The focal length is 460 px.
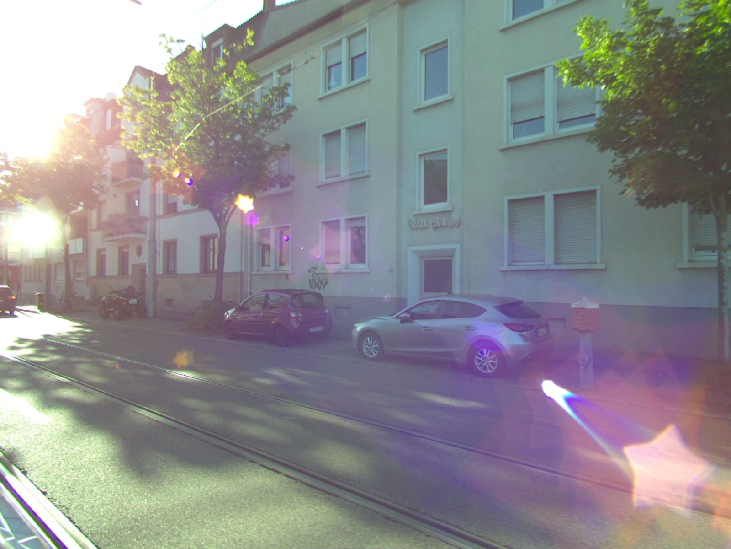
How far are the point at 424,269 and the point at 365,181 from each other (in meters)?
3.43

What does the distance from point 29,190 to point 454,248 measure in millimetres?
20966

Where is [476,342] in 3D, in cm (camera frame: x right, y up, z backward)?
(205, -122, -848)

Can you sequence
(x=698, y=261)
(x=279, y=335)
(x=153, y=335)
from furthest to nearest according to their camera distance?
1. (x=153, y=335)
2. (x=279, y=335)
3. (x=698, y=261)

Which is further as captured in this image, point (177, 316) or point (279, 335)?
point (177, 316)

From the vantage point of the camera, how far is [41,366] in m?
8.39

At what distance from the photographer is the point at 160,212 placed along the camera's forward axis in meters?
24.0

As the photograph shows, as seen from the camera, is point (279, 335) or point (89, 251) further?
point (89, 251)

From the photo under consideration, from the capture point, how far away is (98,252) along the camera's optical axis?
29.8 metres

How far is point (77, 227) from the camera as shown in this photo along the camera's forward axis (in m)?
33.5

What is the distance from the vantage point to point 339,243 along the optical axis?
52.2ft

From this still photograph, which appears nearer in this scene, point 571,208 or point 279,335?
point 571,208

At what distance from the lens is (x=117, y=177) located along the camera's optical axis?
2627 centimetres

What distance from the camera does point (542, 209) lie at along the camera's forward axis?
37.9 ft

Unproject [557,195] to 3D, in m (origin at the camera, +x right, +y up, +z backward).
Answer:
(4.68, 1.87, -11.26)

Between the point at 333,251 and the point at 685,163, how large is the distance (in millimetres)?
10975

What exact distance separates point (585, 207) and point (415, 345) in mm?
5339

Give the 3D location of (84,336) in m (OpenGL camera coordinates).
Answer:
(-8.62, -1.84, -13.70)

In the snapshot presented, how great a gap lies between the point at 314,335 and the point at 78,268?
90.8 ft

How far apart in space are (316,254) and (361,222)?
7.31 feet

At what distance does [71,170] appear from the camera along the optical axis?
24.3 meters

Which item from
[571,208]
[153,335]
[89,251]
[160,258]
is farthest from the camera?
[89,251]

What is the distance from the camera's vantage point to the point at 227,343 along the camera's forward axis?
42.7 feet
